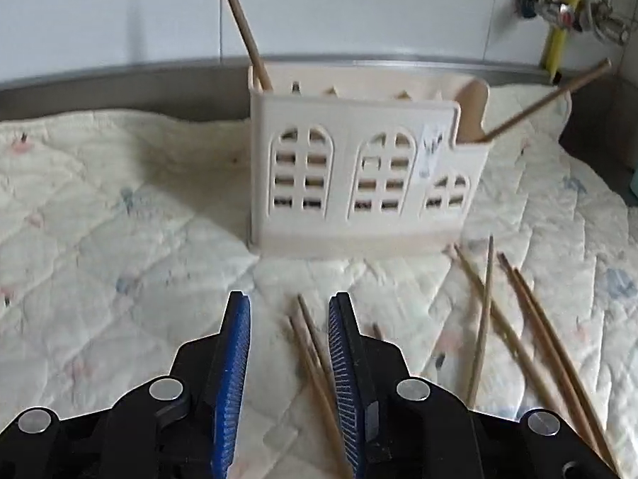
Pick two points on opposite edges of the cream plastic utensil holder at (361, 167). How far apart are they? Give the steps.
True size ≈ 15.6 cm
Opposite edges: (368, 67), (371, 256)
Size in pixels = √((371 − 368)² + (256 − 67)²) = 189 px
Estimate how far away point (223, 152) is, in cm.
44.5
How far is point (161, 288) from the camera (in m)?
0.321
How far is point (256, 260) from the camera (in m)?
0.356
